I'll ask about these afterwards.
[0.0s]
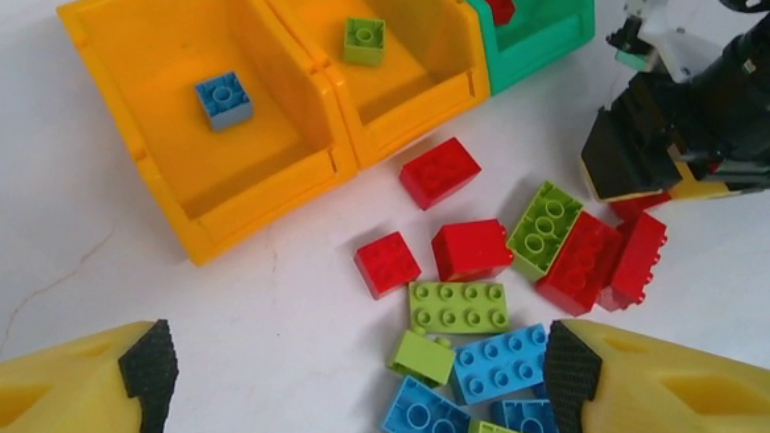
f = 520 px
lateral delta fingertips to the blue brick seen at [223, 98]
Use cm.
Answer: left by 9.4
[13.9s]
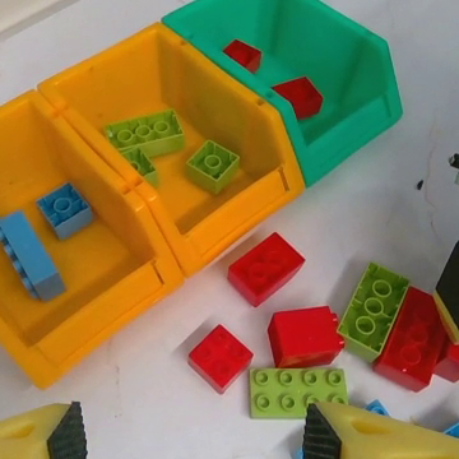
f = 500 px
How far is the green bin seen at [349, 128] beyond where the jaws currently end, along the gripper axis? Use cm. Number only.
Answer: 33.3
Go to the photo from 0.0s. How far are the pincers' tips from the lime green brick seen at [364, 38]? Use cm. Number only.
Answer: 34.9
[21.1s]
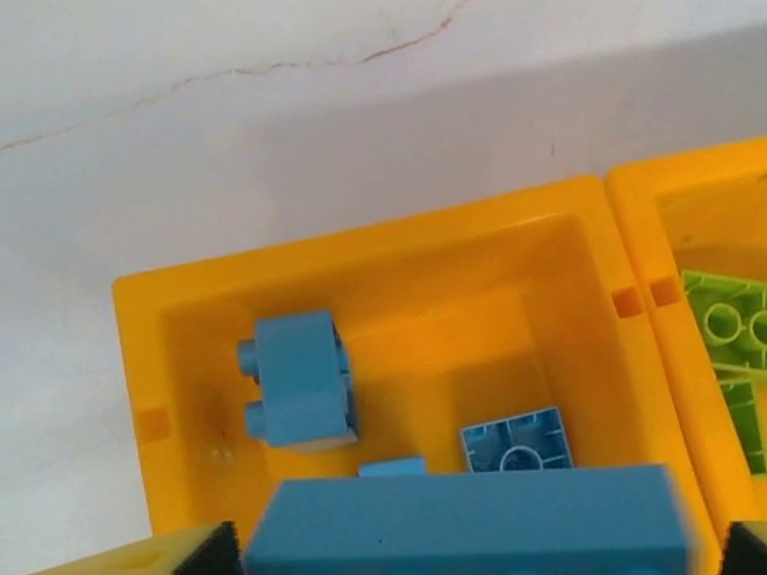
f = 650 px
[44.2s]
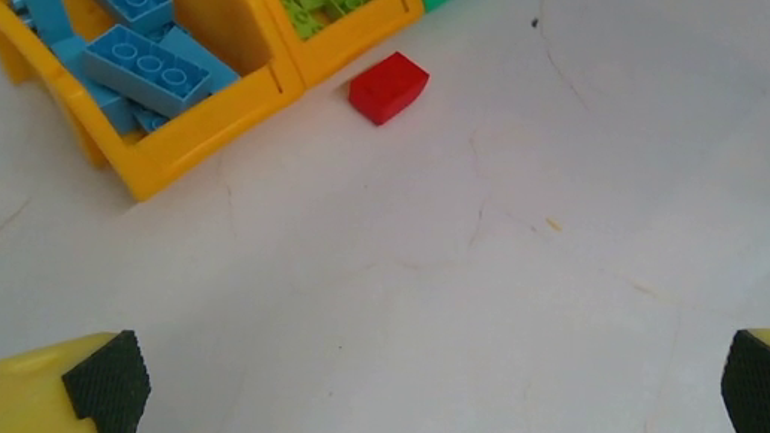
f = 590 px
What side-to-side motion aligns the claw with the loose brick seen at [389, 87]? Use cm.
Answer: left by 2.5
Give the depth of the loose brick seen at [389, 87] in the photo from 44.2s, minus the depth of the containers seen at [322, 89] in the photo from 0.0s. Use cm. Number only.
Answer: 8.1
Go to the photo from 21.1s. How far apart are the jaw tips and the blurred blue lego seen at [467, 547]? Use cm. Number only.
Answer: 1.5
